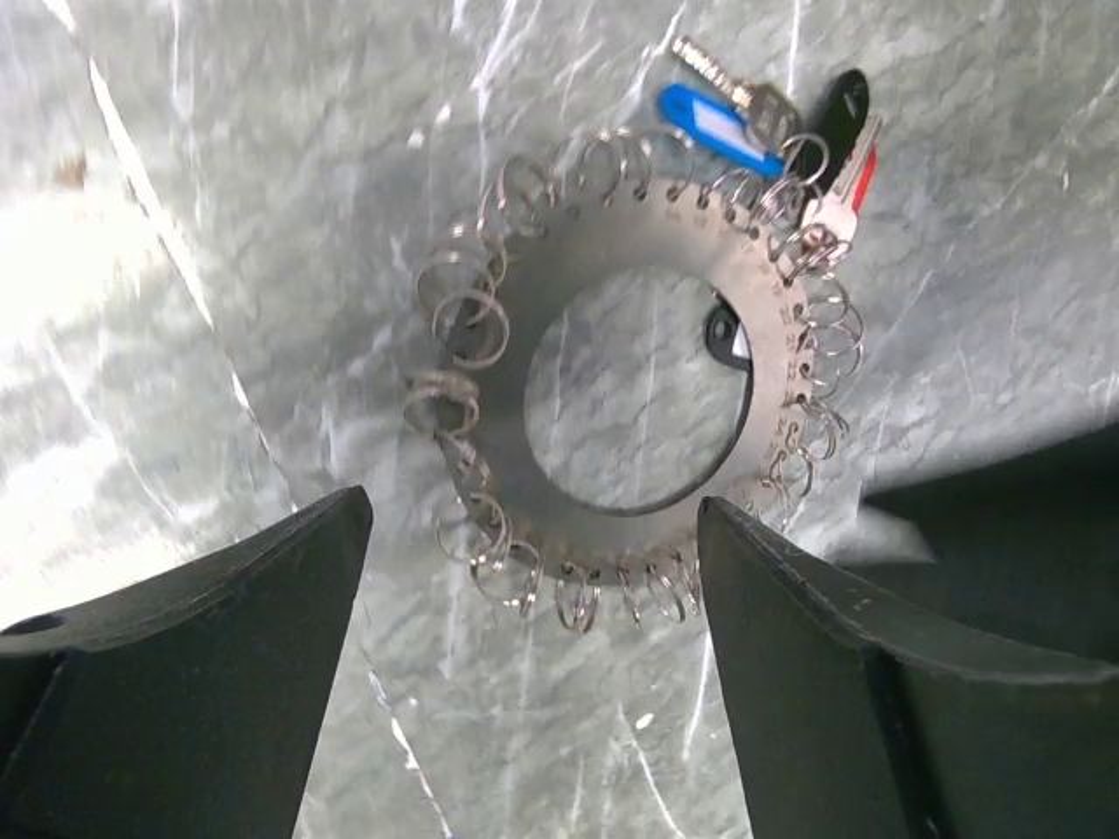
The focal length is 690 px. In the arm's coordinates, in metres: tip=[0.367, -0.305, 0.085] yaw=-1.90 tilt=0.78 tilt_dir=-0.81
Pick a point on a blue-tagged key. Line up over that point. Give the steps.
Blue-tagged key: at (721, 135)
Where the gripper would land: (445, 436)
Error right in the image ≈ 0.092 m
Error up in the image ≈ 0.095 m
Image right, in the arm's axes = (cos(yaw), sin(yaw)) = (cos(-1.90), sin(-1.90)) = (-0.323, -0.946)
Image up, in the arm's axes = (-sin(yaw), cos(yaw)) = (0.946, -0.323)
Move = error right × image right + error up × image up = 0.092 × (-0.323, -0.946) + 0.095 × (0.946, -0.323) = (0.060, -0.118) m
Target = tip + move = (0.367, -0.305) + (0.060, -0.118) = (0.427, -0.423) m
Distance to move = √(0.060² + (-0.118)²) = 0.132 m
Already lined up (within 0.02 m)? 0.132 ≥ 0.02, so no
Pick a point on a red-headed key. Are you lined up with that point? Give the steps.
Red-headed key: at (852, 184)
Where the gripper would land: (445, 436)
Error right in the image ≈ 0.148 m
Error up in the image ≈ 0.082 m
Image right, in the arm's axes = (cos(yaw), sin(yaw)) = (cos(-1.90), sin(-1.90)) = (-0.323, -0.946)
Image up, in the arm's axes = (-sin(yaw), cos(yaw)) = (0.946, -0.323)
Move = error right × image right + error up × image up = 0.148 × (-0.323, -0.946) + 0.082 × (0.946, -0.323) = (0.030, -0.166) m
Target = tip + move = (0.367, -0.305) + (0.030, -0.166) = (0.397, -0.471) m
Distance to move = √(0.030² + (-0.166)²) = 0.169 m
Lined up (within 0.02 m)? 0.169 ≥ 0.02, so no
